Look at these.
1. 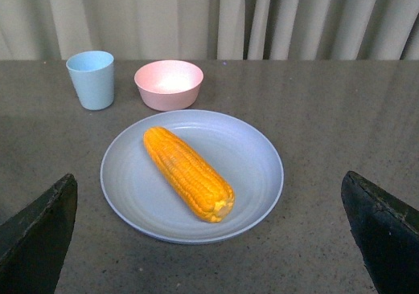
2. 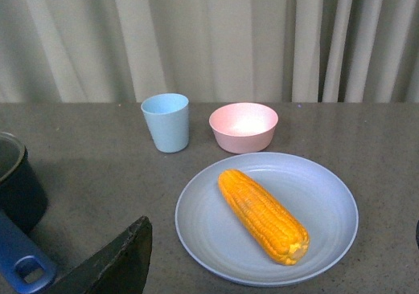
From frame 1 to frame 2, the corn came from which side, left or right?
Left.
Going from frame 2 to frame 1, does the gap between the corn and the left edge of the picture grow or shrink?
Shrink.
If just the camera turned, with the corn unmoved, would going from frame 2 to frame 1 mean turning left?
No.
